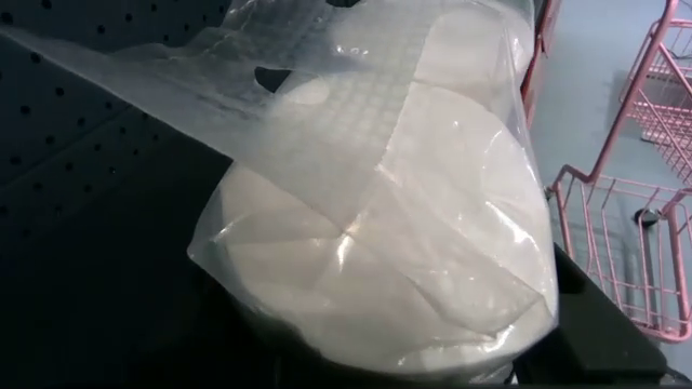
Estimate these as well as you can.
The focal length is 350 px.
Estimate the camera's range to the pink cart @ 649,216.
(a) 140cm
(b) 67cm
(a) 140cm
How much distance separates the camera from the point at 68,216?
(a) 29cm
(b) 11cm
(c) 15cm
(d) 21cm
(a) 29cm
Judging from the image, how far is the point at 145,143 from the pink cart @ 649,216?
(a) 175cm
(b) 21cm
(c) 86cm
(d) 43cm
(a) 175cm
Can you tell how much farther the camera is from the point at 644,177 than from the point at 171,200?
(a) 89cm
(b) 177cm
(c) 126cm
(c) 126cm
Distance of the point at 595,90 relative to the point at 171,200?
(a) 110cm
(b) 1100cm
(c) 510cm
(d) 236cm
(d) 236cm
